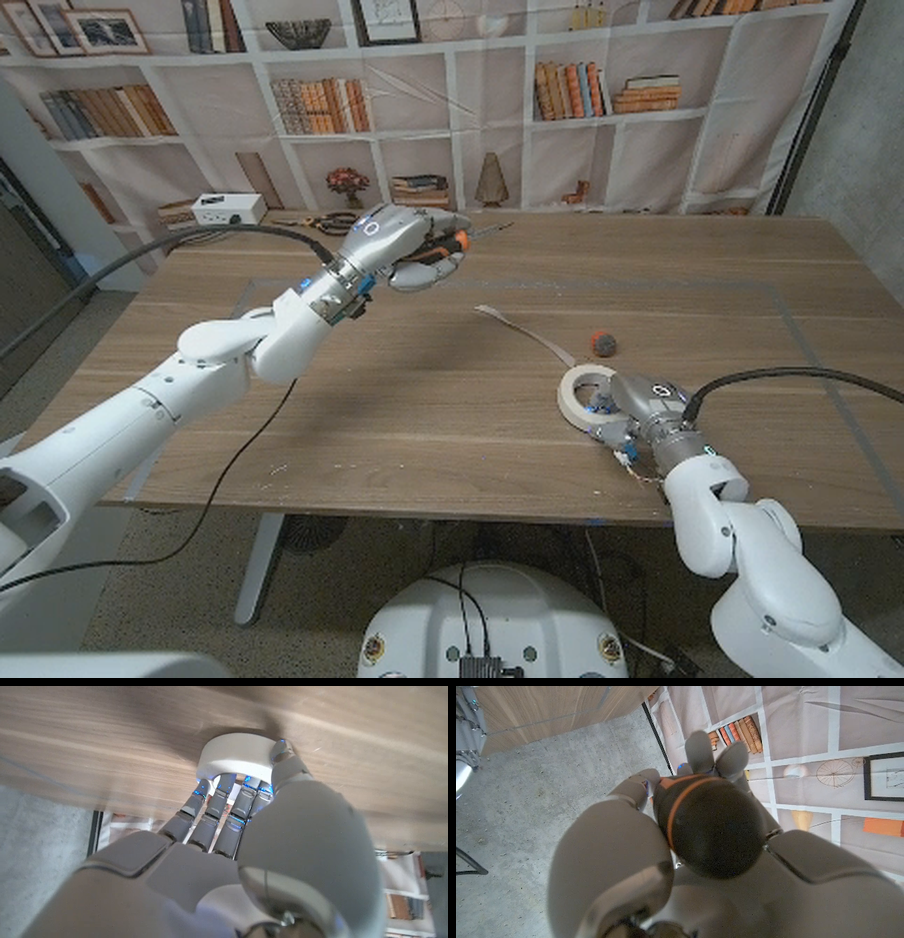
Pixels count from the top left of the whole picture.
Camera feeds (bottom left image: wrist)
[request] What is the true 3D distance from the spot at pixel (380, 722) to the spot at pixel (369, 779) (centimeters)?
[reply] ~7 cm
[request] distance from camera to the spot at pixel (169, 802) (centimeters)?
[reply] ~26 cm
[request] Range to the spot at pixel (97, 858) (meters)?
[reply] ~0.06 m
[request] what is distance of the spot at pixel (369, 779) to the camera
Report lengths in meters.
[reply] ~0.14 m
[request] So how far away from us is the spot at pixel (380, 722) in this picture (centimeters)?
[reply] ~9 cm
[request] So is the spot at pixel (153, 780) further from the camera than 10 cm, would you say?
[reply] Yes
